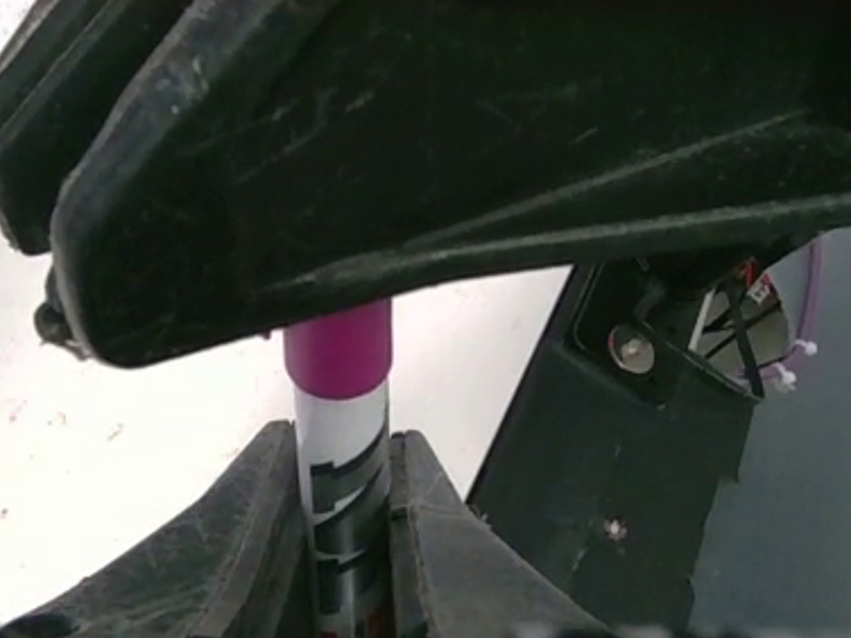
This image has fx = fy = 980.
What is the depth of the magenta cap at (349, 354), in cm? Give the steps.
Real size ~ 1.1 cm
Edge pixels: (288, 371), (390, 343)
Size in pixels = sqrt((390 - 288)**2 + (371 - 343)**2) = 106 px
Distance = focal length * real size / size in pixels = 980 * 1.1 / 106 = 10.2 cm
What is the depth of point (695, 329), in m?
0.585
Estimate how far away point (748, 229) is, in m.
0.086
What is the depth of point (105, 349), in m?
0.068
